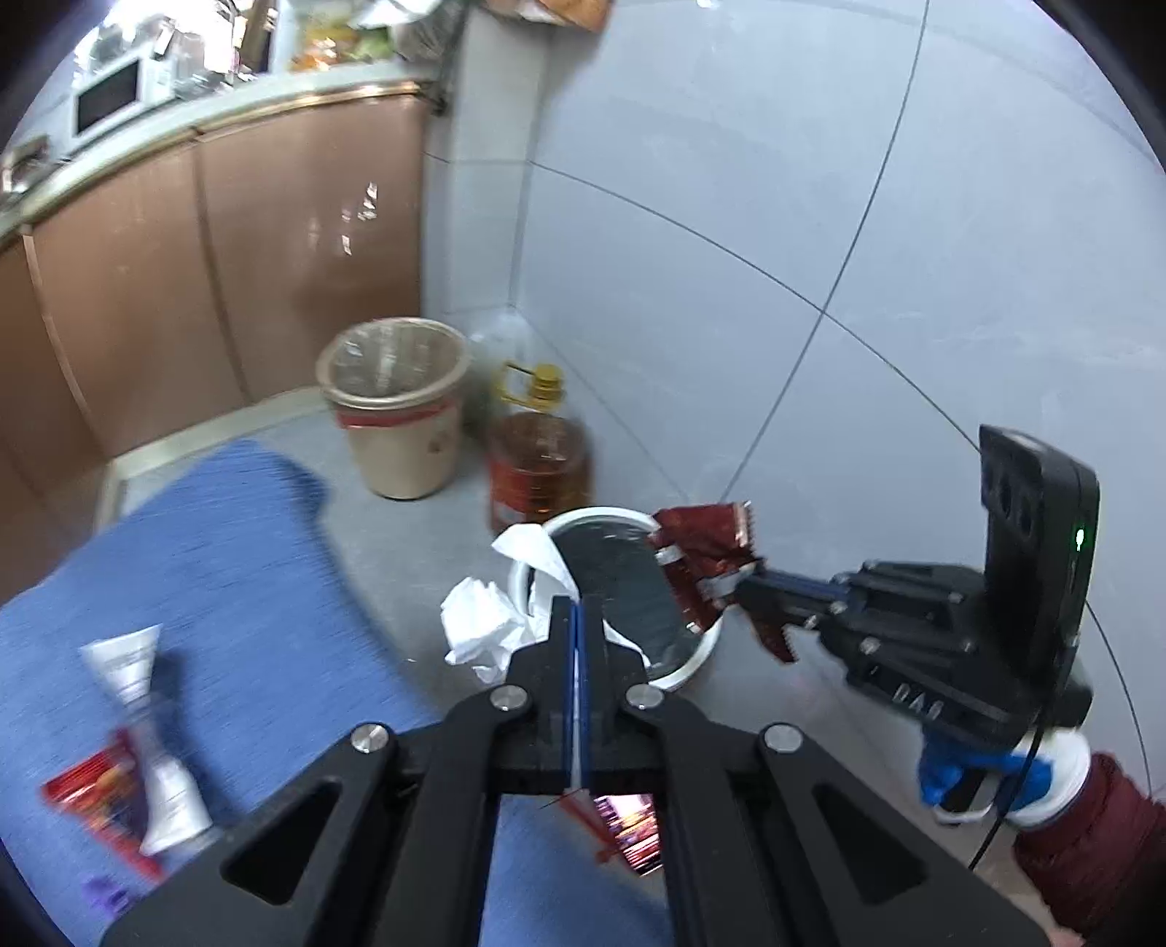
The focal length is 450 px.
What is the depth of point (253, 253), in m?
0.614
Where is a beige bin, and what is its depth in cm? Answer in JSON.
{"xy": [390, 376], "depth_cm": 81.3}
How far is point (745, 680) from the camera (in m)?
0.562
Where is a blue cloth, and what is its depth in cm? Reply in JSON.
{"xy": [273, 659], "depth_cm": 20.0}
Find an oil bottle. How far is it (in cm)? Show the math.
Position in the image: (540, 449)
Edges: (488, 447), (589, 444)
Span in the image = √((589 − 488)² + (447 − 444)²) = 101 px
Real span ≈ 16.0 cm
Depth = focal length × real span / span in the image = 450 × 16.0 / 101 = 71.3 cm
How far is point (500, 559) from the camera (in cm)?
81.4
